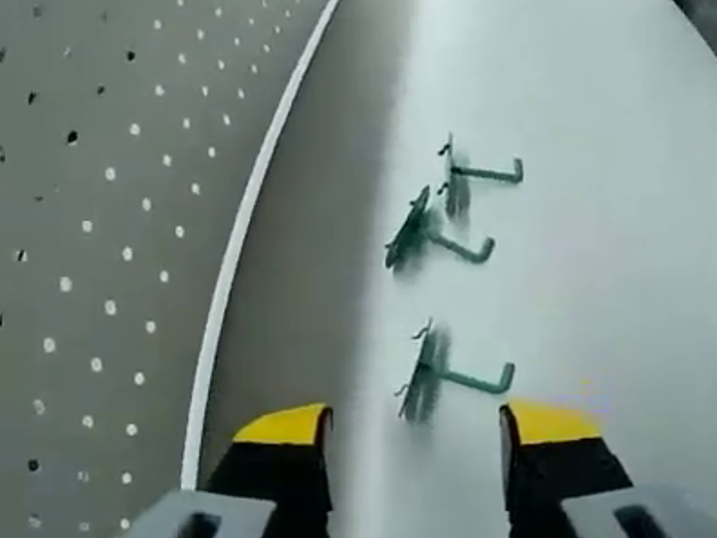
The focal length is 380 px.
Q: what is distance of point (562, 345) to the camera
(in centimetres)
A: 14.8 cm
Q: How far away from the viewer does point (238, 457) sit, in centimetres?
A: 8.7 cm
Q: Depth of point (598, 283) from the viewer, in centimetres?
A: 15.1 cm
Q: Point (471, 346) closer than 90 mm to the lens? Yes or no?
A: No
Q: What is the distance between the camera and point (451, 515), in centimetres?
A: 13.6 cm
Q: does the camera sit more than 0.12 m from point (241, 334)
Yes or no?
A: Yes
